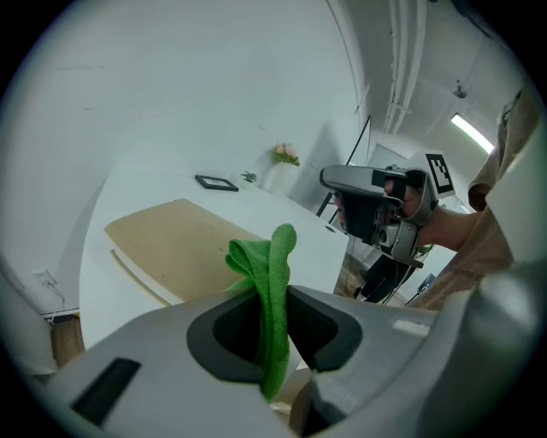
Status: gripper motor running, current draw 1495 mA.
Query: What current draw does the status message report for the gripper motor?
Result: The reported current draw is 1495 mA.
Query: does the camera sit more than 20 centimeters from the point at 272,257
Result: no
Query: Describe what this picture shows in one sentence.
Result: A gripper holds a green cloth near a white table with a brown board, a dark frame and plants on it, while a person on the right holds another handheld device.
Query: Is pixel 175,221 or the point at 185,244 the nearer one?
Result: I'd say the point at 185,244.
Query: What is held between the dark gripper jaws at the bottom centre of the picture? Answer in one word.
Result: Cloth
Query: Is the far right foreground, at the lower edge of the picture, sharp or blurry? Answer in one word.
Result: Blurry
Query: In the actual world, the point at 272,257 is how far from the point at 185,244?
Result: Somewhere around 11.8 centimeters.
